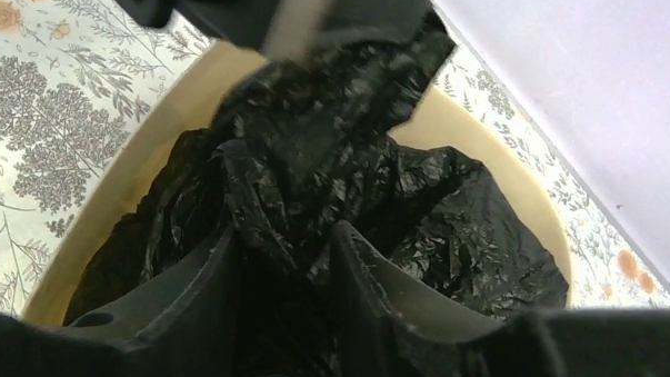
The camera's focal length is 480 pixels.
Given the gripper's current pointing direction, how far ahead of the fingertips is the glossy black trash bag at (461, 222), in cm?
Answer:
2.2 centimetres
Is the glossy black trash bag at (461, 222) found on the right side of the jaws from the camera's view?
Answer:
Yes
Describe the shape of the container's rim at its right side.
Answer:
The rim curves around in a smooth, rounded arc.
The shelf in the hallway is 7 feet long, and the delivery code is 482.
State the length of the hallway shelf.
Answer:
7 feet
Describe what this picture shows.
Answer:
A crumpled black plastic bag sits in a cream-yellow container on a floral-patterned surface, with dark gripper parts at the edges of the view.
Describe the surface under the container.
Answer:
A white surface with a floral pattern
